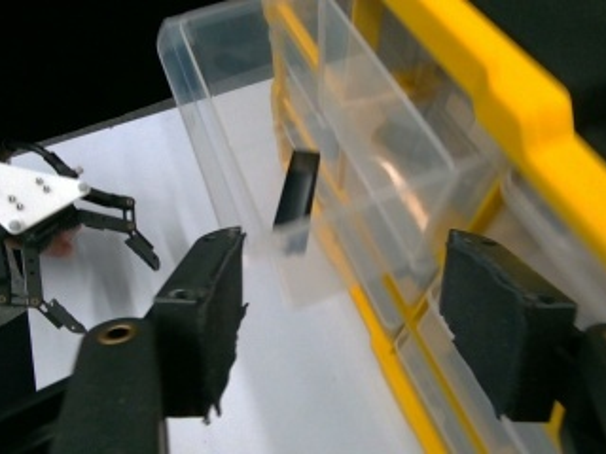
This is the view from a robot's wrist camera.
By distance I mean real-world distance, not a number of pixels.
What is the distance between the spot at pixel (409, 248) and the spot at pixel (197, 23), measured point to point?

13.5 cm

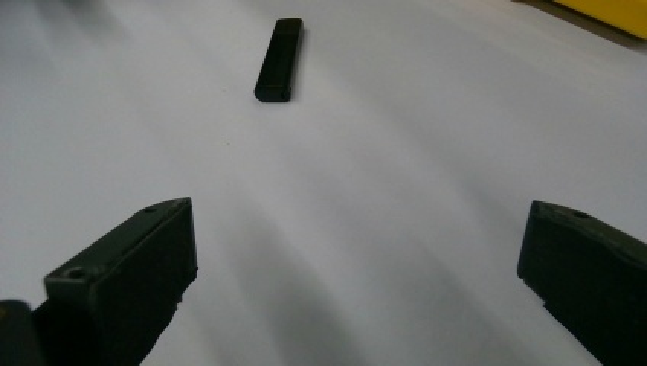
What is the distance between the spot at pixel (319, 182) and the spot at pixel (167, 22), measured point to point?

17.1 cm

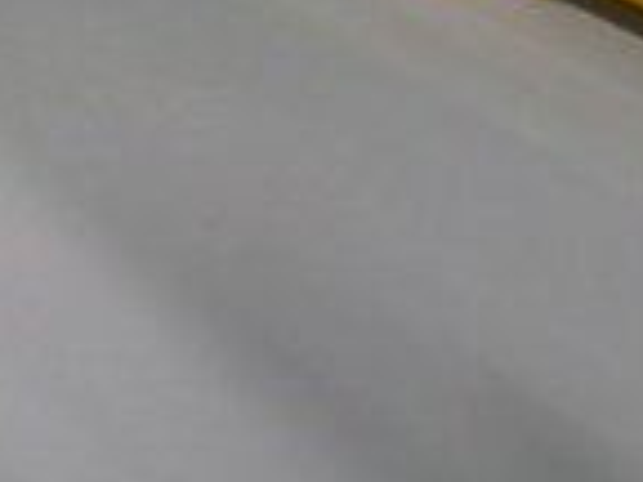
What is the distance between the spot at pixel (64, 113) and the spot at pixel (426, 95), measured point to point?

7.7 cm

